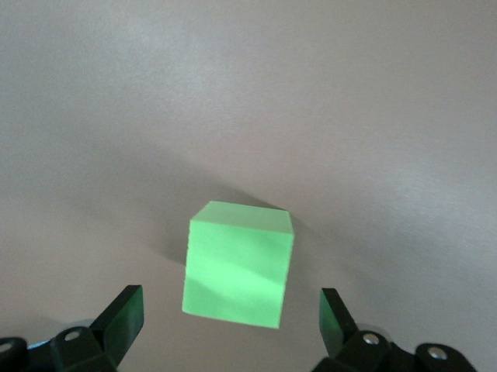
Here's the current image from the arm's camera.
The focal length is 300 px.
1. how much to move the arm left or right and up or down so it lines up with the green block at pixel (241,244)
right: 5 mm and up: 29 mm
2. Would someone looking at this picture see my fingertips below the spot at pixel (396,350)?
no
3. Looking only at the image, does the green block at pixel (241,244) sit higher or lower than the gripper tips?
higher
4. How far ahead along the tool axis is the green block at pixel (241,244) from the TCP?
about 13 mm
